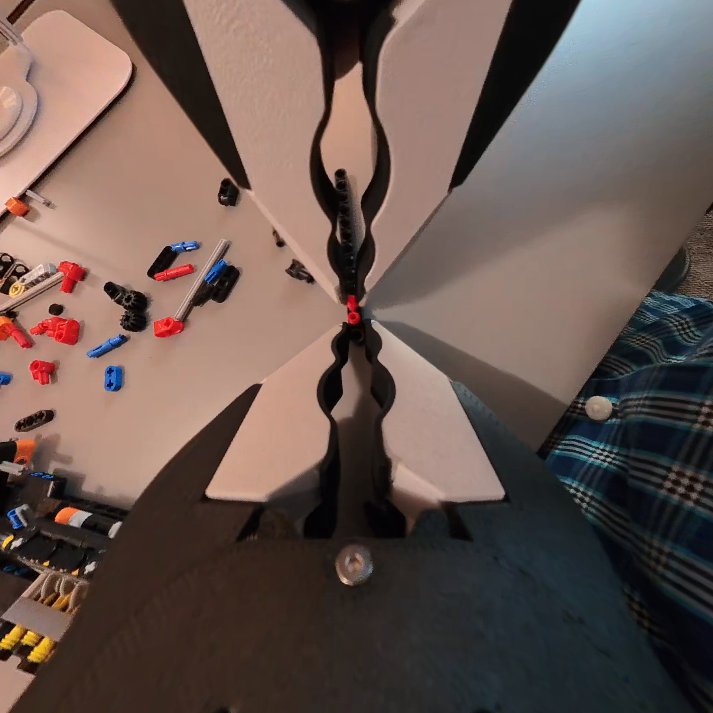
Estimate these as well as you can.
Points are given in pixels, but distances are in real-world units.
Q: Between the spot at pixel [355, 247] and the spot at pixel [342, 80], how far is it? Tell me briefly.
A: Just about 12.4 centimeters.
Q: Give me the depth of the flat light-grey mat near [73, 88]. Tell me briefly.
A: It's 24.6 centimeters away.
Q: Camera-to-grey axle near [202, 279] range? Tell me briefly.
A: 17.7 centimeters from the camera.
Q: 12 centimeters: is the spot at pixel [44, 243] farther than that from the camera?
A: yes
